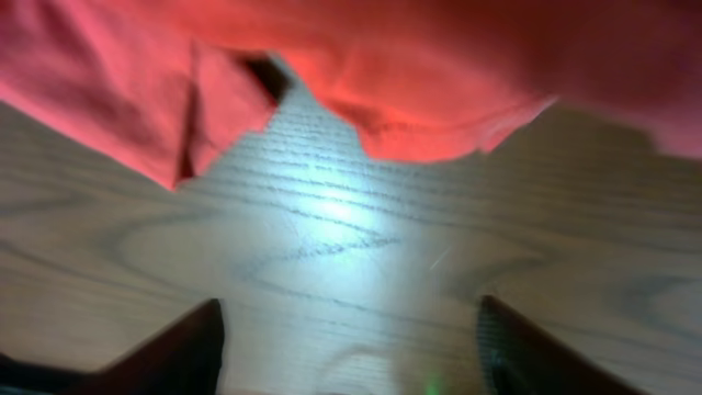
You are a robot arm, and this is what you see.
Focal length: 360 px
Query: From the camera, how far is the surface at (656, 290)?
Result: It's roughly 20.0 cm from the lens.
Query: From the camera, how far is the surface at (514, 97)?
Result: It's roughly 13.9 cm from the lens.
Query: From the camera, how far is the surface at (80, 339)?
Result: It's roughly 29.8 cm from the lens.
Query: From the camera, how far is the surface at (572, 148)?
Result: It's roughly 16.7 cm from the lens.
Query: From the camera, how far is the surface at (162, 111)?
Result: It's roughly 16.2 cm from the lens.
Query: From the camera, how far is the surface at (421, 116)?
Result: It's roughly 14.8 cm from the lens.
